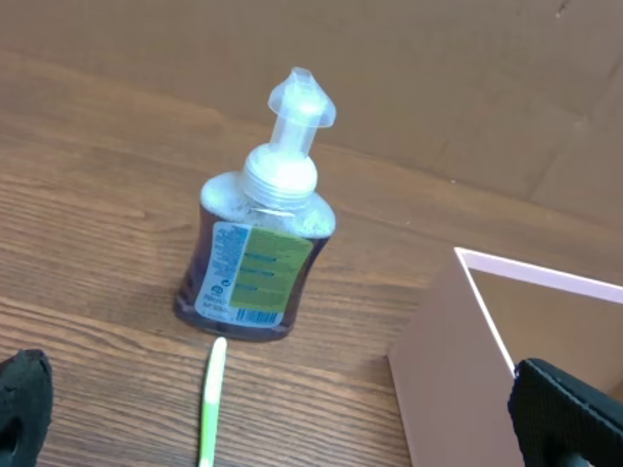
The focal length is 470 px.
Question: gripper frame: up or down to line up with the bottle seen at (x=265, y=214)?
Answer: down

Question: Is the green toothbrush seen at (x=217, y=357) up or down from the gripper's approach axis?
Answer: down

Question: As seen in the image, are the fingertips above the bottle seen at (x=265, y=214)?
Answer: no

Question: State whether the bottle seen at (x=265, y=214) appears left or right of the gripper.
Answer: left

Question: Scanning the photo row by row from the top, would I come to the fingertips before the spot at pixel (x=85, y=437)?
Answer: yes

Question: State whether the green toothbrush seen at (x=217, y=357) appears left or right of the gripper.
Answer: left

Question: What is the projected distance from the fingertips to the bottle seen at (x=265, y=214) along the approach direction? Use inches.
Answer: 6.2

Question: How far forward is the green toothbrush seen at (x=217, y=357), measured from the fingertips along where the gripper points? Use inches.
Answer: 5.7

